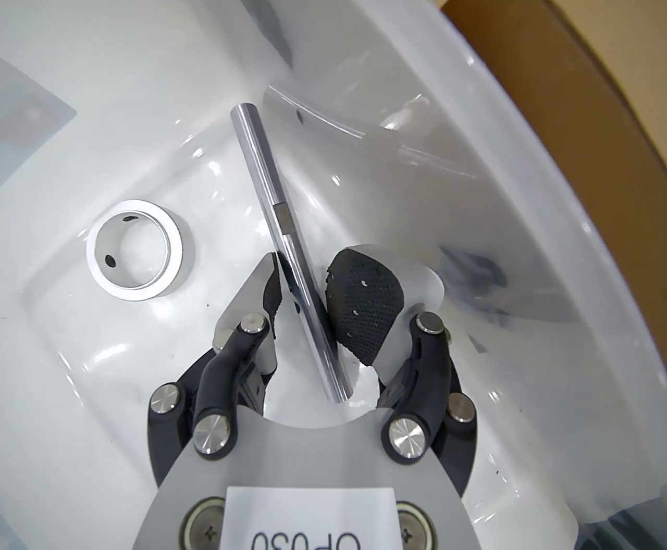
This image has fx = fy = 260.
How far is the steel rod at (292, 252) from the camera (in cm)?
11.1
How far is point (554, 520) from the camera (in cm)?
11.9
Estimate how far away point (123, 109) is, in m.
0.119
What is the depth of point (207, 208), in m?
0.123
